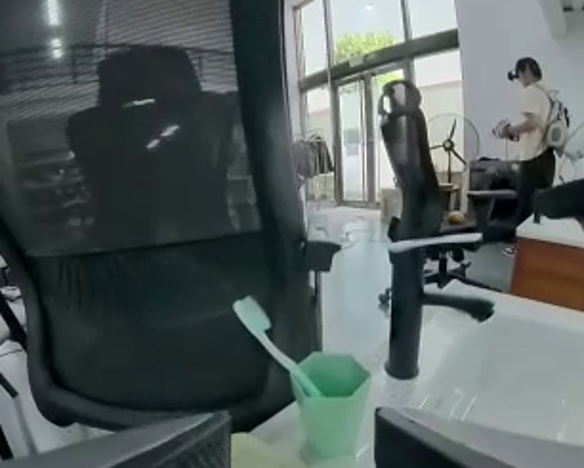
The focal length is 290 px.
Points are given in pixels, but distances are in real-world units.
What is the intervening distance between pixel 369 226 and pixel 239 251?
3752 millimetres

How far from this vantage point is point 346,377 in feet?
0.80

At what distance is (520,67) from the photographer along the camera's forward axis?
2.72 metres

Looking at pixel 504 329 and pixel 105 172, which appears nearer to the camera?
pixel 105 172

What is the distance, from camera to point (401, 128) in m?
1.23

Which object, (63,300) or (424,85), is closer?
(63,300)

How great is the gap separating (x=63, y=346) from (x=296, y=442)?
0.40 m

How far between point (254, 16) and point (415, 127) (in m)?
1.14

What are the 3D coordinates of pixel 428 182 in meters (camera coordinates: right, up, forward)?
(0.599, 0.240, 1.203)

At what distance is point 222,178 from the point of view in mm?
274

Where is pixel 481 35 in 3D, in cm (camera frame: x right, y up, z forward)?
(236.3, 263.8, 296.6)

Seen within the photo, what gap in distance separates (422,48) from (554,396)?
502.2cm

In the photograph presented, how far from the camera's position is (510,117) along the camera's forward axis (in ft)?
9.64

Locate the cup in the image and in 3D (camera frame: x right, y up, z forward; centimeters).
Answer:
[333, 402], at (3.2, -13.3, 20.2)

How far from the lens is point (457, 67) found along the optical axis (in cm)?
358.4

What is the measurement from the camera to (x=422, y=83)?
4.05 meters

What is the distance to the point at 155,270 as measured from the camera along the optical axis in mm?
333

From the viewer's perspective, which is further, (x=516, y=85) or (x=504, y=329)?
(x=516, y=85)
